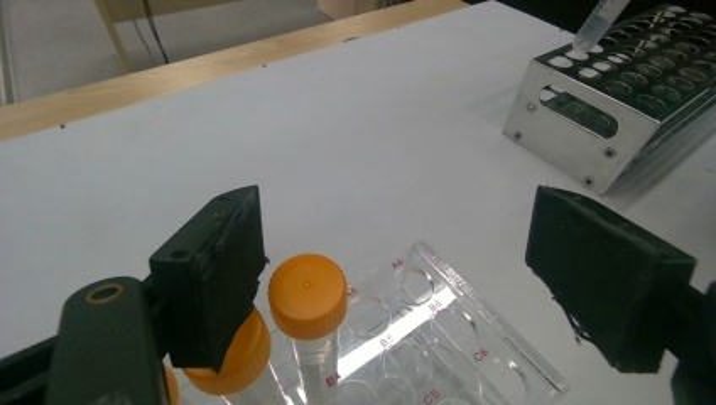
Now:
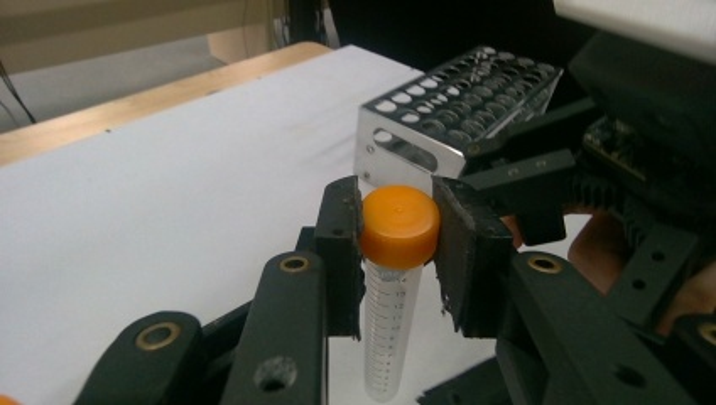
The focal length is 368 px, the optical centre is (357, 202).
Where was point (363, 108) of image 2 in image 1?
[535, 61]
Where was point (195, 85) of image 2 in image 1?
[334, 30]
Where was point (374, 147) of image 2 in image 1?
[536, 105]
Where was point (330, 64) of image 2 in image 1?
[470, 19]
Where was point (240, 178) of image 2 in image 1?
[388, 122]
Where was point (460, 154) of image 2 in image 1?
[652, 119]
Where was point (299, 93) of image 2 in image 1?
[440, 46]
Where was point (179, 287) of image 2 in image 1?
[340, 215]
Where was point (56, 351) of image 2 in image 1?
hidden
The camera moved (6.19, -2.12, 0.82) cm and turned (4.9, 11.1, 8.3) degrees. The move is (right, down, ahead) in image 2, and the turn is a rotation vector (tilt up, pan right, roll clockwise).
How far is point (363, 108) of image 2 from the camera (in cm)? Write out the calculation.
Same point in image 1: (535, 61)
Lens distortion: small
Corrected for the turn = (535, 61) rotated by (-4.9, -11.1, -8.3) degrees = (433, 87)
Parallax in x = 433 - 363 = 70 px
Pixels from centre = 433 - 357 = 76 px
Depth = (focal length * move right - pixels from centre * move ahead) / parallax = (368 * 6.19 - 76 * 0.82) / 70 = (2277.92 - 62.32) / 70 = 2215.6 / 70 = 31.7 cm
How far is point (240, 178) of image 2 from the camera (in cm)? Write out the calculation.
Same point in image 1: (388, 122)
Lens distortion: small
Corrected for the turn = (388, 122) rotated by (-4.9, -11.1, -8.3) degrees = (307, 156)
Parallax in x = 307 - 240 = 67 px
Pixels from centre = 307 - 357 = -50 px
Depth = (focal length * move right - pixels from centre * move ahead) / parallax = (368 * 6.19 - (-50) * 0.82) / 67 = (2277.92 - (-41)) / 67 = 2318.92 / 67 = 34.6 cm
